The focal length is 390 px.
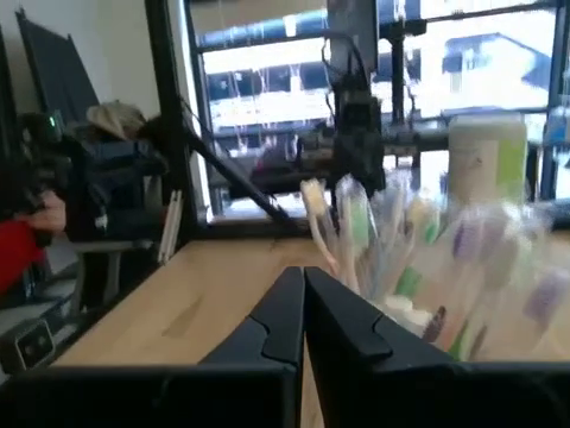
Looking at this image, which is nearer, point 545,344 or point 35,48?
point 545,344

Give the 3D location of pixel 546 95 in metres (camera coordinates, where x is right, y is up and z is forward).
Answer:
(2.108, 0.952, 3.150)

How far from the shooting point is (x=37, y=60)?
7.260 ft

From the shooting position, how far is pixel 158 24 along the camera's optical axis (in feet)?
2.26

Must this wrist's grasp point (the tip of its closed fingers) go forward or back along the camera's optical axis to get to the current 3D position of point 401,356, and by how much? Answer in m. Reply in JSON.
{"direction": "back", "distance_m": 0.050}

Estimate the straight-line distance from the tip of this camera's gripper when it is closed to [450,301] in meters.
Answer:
0.19

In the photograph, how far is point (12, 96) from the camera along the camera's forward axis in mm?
2191

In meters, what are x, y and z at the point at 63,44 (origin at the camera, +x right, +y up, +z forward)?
(-1.523, 1.163, 2.563)

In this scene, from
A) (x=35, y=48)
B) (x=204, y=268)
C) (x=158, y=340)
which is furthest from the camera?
(x=35, y=48)

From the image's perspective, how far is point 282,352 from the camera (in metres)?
0.06

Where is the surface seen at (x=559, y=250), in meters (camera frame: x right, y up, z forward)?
(0.428, -0.057, 0.610)

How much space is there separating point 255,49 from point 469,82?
181.5 centimetres

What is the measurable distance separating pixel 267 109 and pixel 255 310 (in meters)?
3.50

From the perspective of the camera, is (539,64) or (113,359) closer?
(113,359)

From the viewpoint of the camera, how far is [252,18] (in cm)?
291.1

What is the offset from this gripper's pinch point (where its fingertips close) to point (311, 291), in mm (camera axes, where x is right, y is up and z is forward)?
(0, 1, -21)

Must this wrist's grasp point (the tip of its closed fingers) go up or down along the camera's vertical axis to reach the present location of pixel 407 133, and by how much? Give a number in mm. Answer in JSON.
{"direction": "up", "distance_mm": 138}

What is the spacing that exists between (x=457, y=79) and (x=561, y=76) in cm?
75.2

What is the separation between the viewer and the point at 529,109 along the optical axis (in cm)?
318.4

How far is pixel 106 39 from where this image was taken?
3.04 meters

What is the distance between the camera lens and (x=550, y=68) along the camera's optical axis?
3102mm

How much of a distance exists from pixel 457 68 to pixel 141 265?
301.8cm

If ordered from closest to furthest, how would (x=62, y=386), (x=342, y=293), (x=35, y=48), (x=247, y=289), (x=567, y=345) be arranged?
(x=62, y=386) < (x=342, y=293) < (x=567, y=345) < (x=247, y=289) < (x=35, y=48)

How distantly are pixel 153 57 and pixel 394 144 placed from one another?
0.47 meters

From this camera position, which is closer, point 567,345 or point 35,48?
point 567,345

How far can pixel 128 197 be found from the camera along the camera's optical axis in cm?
135.2

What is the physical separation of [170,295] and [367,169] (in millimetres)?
344
